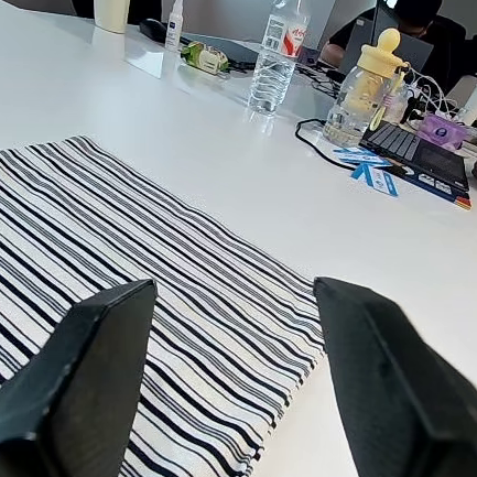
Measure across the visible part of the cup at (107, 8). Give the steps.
Actual span ~ 7.4 cm
Edges: (94, 8), (128, 8)
Span in pixels = 128 - 94 = 34 px
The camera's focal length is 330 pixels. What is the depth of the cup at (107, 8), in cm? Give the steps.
Distance = focal length * actual span / span in pixels = 330 * 7.4 / 34 = 71.8 cm
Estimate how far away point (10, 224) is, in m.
0.235
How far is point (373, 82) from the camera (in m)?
0.581
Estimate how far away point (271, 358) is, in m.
0.215
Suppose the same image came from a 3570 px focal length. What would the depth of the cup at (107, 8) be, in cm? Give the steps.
Distance = focal length * actual span / span in pixels = 3570 * 7.4 / 34 = 777.0 cm
